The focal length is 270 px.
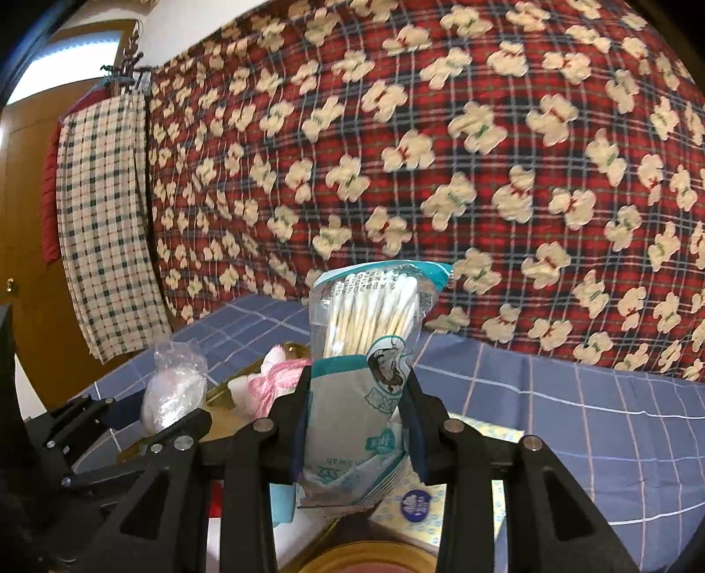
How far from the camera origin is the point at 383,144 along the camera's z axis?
0.342 m

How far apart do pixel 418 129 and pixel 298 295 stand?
0.414m

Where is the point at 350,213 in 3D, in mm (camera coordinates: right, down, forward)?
(-9, -142, 412)

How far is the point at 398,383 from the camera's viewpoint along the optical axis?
9.3 cm

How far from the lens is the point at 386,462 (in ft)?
0.263

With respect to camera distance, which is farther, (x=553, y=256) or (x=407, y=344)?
(x=553, y=256)

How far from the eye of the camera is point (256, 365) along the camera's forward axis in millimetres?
321

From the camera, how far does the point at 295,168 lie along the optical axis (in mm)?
422

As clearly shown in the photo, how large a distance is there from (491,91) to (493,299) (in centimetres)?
30.6

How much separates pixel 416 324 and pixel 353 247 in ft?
1.157

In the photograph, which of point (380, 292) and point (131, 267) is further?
point (131, 267)

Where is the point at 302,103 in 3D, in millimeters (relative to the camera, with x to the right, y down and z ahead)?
(-92, -347, 370)

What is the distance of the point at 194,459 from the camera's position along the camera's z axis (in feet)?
0.191

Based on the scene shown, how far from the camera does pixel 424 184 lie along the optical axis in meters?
0.340

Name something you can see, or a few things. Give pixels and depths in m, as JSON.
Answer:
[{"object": "cotton-pad bag", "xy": [174, 397], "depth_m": 0.135}]

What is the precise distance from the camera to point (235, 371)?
37.3 cm

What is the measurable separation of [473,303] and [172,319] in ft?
3.186
